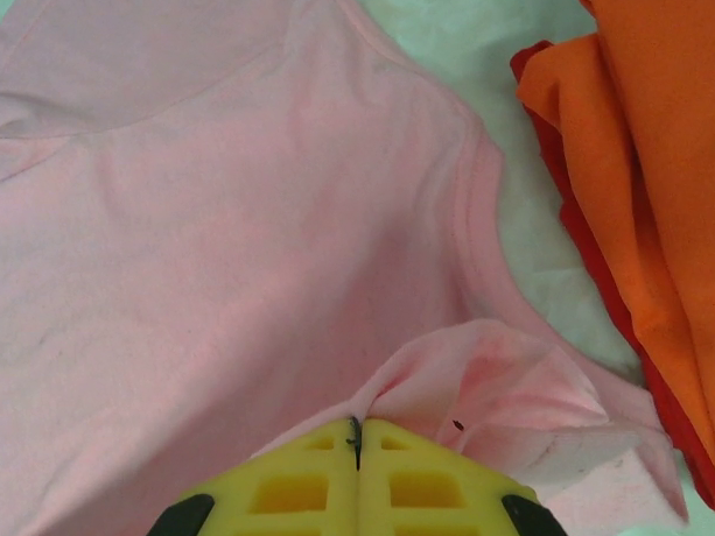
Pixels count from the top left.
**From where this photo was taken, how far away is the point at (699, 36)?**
About 15.8cm.

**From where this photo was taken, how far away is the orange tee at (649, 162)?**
About 16.4cm.

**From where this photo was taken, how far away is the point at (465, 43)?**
About 23.8cm.

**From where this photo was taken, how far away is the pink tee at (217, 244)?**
About 24.0cm.

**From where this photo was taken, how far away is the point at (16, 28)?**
About 28.7cm.

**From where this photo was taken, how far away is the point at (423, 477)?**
About 7.0cm.

